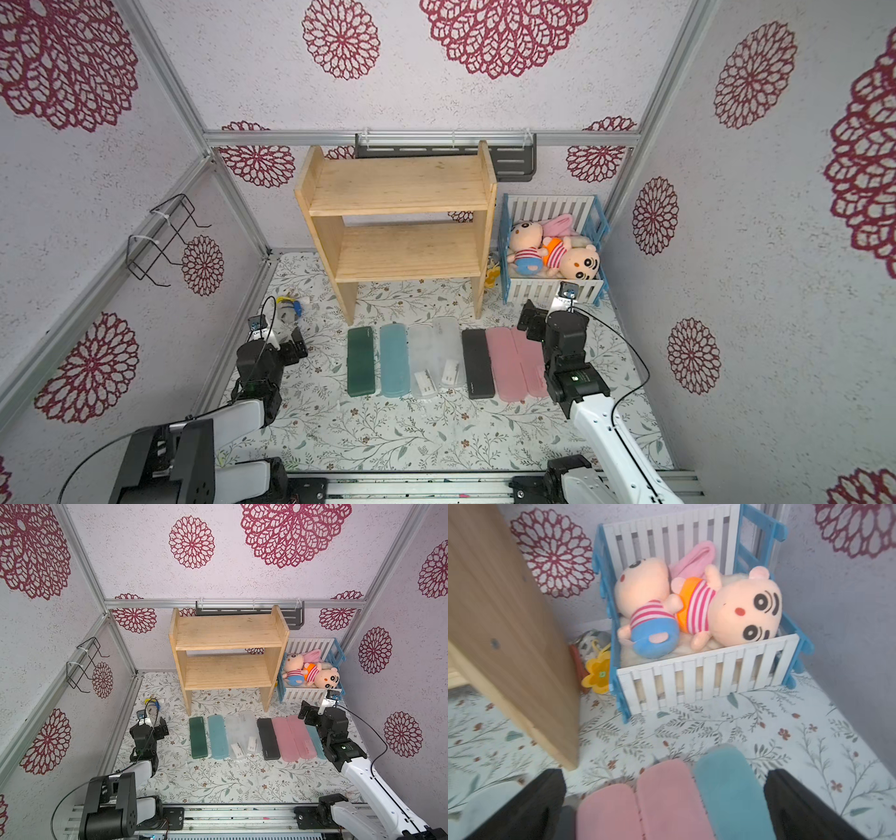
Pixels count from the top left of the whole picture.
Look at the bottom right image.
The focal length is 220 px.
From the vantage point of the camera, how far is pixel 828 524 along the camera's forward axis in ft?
1.125

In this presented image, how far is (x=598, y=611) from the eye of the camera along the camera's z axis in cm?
53.7

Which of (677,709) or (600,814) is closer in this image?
(600,814)

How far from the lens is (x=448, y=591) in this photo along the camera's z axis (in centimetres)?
15.5

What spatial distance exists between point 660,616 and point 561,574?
10.99 inches

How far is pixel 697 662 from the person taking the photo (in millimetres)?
323

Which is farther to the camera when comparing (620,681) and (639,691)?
(639,691)

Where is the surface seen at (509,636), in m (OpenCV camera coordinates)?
(-0.171, -0.035, 0.222)

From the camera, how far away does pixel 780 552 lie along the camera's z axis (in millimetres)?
463

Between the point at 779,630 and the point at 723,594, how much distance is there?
0.117 m

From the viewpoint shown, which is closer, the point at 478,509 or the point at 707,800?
the point at 478,509

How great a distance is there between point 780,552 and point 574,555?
0.441 m

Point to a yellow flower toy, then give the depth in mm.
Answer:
[598, 672], 393 mm

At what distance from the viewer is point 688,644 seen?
0.388 m

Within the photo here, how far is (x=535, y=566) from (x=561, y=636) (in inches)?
7.25

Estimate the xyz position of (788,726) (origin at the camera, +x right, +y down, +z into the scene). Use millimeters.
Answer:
(179, 78, 350)

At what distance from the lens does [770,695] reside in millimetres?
386

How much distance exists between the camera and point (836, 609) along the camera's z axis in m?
0.370
